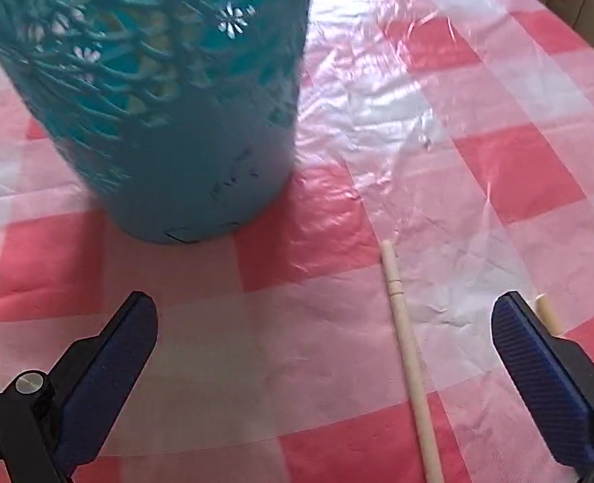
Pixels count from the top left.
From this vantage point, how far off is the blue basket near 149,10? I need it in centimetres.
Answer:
7.6 cm
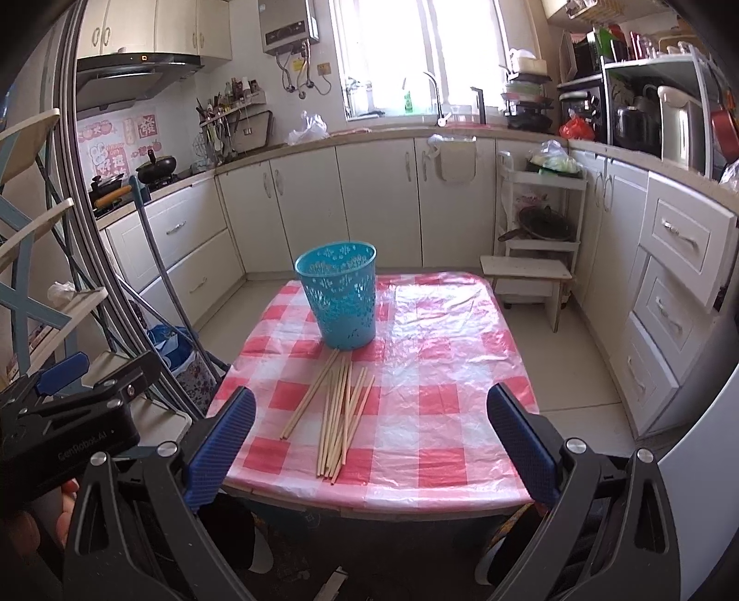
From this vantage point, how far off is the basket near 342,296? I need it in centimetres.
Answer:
42.9 cm
